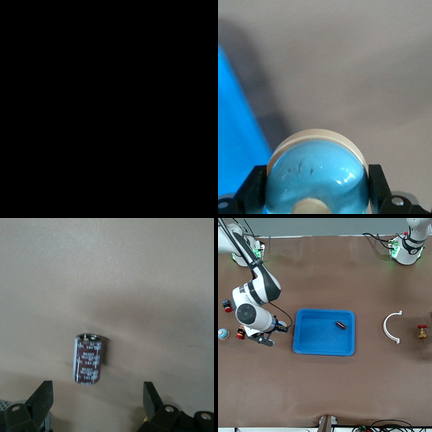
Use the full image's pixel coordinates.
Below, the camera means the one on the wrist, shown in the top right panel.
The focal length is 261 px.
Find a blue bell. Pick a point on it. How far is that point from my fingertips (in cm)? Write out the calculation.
Where the fingertips would meet: pixel (316, 175), depth ~ 16.4 cm
Blue bell: pixel (316, 190), depth ~ 12.8 cm
Ahead = object depth - fingertip depth = 12.8 - 16.4 = -3.6 cm
Right of the fingertips ~ 0.2 cm
Down from the fingertips ~ -0.6 cm
Total distance = sqrt(ahead**2 + right**2 + down**2) = sqrt((-3.6)**2 + 0.2**2 + (-0.6)**2) = 3.7 cm
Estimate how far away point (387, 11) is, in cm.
23.6
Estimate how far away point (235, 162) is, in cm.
27.8
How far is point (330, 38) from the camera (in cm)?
24.2
